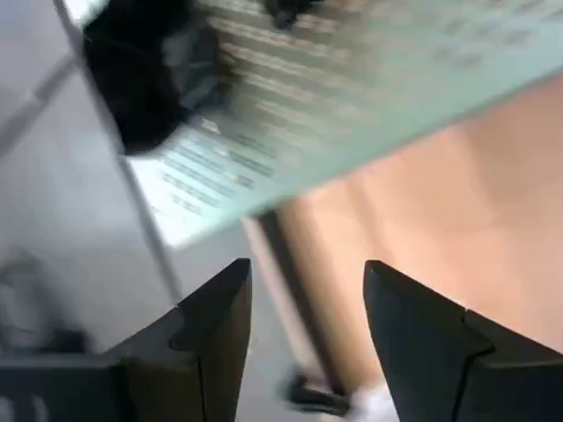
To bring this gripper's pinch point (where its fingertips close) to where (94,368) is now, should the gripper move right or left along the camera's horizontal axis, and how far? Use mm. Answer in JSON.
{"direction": "left", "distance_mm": 26}

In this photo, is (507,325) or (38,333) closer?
(507,325)

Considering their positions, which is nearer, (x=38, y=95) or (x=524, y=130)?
(x=524, y=130)

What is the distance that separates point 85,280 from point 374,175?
2240mm

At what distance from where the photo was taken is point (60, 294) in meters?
2.345

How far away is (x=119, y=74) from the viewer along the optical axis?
229 mm

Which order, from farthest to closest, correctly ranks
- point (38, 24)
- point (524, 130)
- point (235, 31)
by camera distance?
1. point (38, 24)
2. point (524, 130)
3. point (235, 31)

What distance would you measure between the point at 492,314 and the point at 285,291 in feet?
0.647

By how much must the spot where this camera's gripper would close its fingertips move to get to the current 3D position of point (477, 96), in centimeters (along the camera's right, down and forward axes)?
(7.5, -6.9, 5.3)

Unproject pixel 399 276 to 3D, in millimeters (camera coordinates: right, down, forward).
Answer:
(29, 16, 94)

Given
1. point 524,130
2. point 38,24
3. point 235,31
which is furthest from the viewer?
point 38,24

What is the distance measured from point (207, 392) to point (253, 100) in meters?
0.189

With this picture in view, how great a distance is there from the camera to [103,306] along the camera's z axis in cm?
212.4

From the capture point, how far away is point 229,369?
7.6cm

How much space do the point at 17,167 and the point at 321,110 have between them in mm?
2682

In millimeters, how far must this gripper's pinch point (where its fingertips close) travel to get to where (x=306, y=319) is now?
319

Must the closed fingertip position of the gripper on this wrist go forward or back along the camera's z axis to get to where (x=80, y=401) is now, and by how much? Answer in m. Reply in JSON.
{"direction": "back", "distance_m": 0.075}

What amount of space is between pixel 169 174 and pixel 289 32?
0.423ft

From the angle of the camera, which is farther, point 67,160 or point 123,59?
point 67,160

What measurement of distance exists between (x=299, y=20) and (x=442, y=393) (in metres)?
0.188

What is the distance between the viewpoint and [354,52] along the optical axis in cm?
18.7

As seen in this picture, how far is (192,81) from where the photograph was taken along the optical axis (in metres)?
0.220

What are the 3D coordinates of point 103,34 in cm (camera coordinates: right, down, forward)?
(-10.6, -10.6, 22.6)

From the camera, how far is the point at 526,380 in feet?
0.158

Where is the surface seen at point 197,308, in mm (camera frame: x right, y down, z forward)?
(-16, 19, 72)

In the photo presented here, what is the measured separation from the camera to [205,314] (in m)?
0.070

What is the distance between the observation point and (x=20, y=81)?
2074 millimetres
